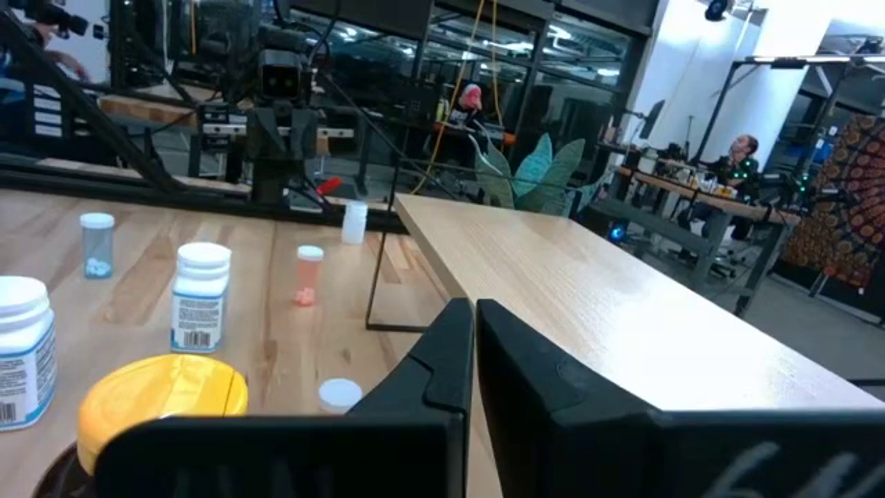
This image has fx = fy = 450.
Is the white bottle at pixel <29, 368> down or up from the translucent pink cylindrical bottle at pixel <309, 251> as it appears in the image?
down

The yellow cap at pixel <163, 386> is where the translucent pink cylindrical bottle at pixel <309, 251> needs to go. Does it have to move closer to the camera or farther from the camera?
closer

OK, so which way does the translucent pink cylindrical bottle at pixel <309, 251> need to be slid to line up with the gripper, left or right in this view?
right

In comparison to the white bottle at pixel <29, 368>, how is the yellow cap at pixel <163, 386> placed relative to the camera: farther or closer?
closer

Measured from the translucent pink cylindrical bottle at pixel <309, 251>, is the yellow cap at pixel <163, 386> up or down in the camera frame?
down

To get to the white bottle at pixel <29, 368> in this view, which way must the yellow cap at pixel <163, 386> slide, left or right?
left

